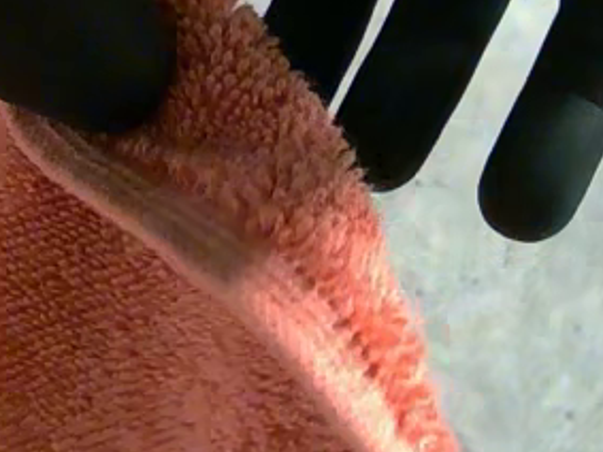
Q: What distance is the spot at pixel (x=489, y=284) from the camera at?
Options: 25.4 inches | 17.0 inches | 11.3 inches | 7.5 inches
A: 25.4 inches
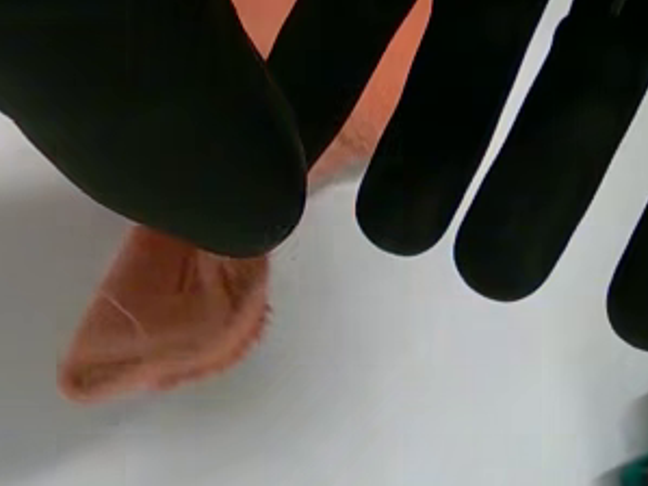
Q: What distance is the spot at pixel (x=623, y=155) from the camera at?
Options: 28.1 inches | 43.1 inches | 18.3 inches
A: 18.3 inches
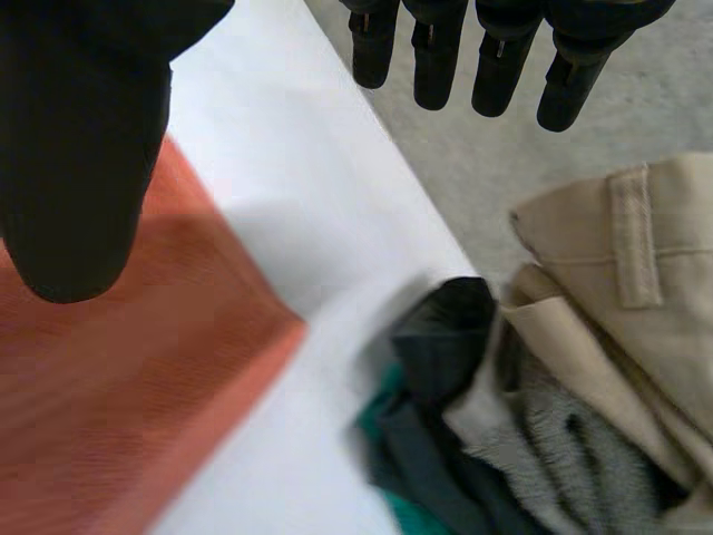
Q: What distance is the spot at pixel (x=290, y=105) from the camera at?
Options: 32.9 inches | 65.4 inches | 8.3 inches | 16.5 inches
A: 16.5 inches
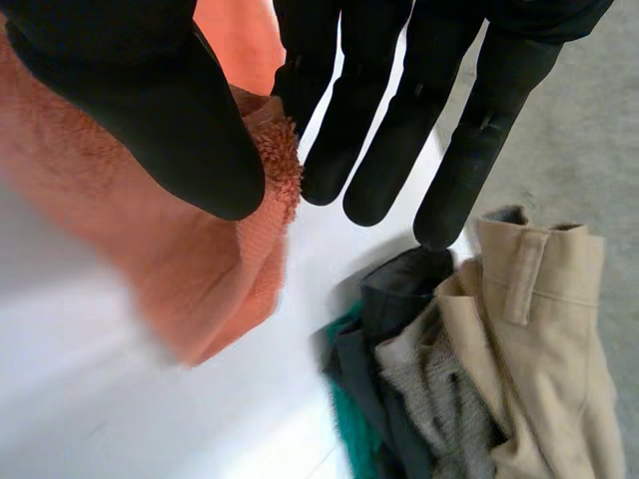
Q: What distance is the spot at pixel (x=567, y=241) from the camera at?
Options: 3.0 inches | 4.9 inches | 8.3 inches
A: 8.3 inches
